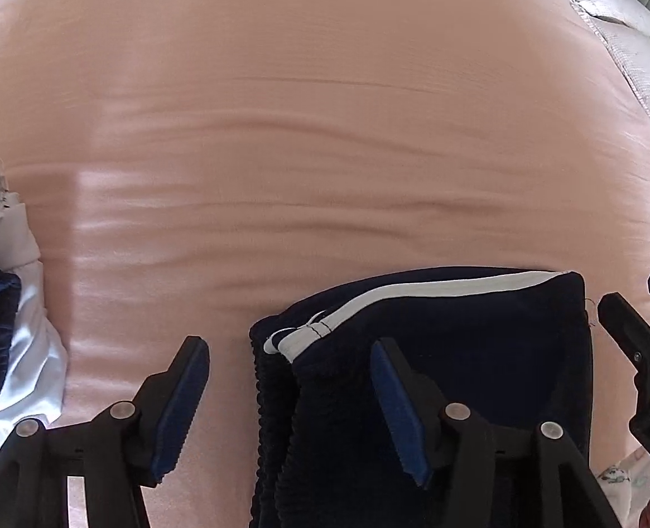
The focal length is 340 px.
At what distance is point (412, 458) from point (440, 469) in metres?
0.011

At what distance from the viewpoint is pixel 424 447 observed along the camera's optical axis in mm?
68

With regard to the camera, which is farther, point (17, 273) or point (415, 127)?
point (415, 127)

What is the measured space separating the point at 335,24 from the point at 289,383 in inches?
10.98

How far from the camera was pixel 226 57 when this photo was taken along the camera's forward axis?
22.1 centimetres

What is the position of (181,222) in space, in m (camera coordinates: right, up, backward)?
(-0.084, 0.024, -0.188)

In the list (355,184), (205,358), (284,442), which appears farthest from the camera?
(355,184)

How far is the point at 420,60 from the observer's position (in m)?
0.248

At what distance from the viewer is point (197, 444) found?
16.0cm

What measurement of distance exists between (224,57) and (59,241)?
0.181 metres

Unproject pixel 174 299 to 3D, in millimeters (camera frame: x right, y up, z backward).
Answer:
(-83, -20, -177)

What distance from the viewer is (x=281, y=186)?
20.2 cm

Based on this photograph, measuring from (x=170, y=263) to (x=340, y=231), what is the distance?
0.329 feet

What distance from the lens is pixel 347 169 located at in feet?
0.690

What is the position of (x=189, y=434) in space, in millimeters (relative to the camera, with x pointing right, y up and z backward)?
(-72, -95, -161)

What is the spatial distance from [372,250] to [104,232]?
16.4 cm

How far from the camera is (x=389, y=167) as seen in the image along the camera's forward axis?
0.707 feet

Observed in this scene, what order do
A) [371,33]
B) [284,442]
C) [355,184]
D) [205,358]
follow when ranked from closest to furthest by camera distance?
[205,358] → [284,442] → [355,184] → [371,33]

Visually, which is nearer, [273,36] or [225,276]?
[225,276]

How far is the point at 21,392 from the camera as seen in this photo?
4.56 inches

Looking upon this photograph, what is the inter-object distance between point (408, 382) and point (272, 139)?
17.3 cm

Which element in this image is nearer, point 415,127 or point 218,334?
point 218,334

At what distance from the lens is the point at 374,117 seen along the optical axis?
0.735ft
